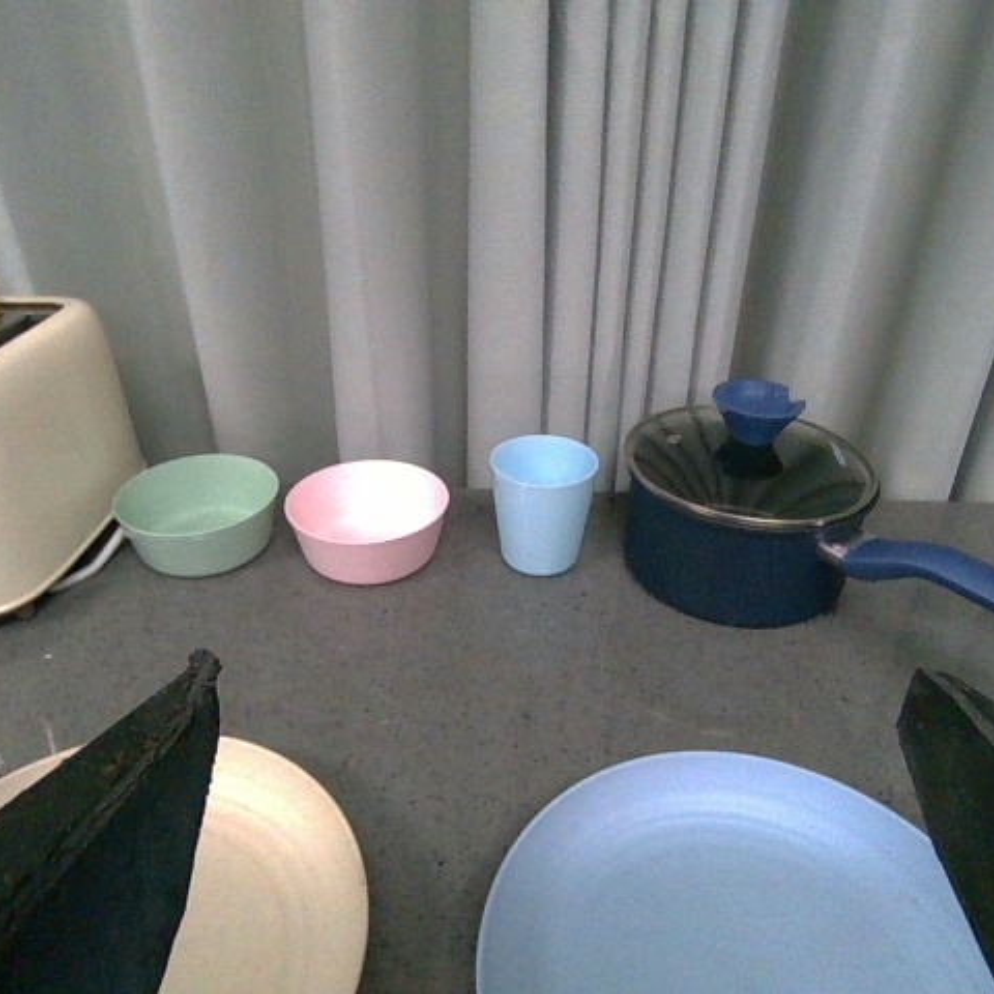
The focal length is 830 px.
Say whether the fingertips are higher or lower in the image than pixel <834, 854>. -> The fingertips are higher in the image.
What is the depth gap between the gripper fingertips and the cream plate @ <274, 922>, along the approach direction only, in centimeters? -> Looks like 13.7 cm.
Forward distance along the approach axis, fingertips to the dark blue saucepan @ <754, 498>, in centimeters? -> Estimated 37.6 cm.
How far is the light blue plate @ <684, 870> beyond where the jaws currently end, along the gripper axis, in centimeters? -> Roughly 16.9 cm ahead of the tips.
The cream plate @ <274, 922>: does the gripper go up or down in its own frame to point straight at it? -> To aim directly at the cream plate @ <274, 922>, the end effector must shift, in its own frame, down.
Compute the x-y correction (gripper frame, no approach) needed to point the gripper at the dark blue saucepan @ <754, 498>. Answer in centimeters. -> The gripper should go 16.0 cm to the right and 18.4 cm down.
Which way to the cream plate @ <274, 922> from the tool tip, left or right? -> left
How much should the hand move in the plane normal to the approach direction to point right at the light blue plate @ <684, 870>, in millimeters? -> Aligning the claw with the light blue plate @ <684, 870> in the gripper's frame takes 83 mm to the right and 266 mm down.
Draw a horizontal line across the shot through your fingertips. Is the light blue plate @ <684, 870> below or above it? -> The light blue plate @ <684, 870> appears below the fingertips in the shot.
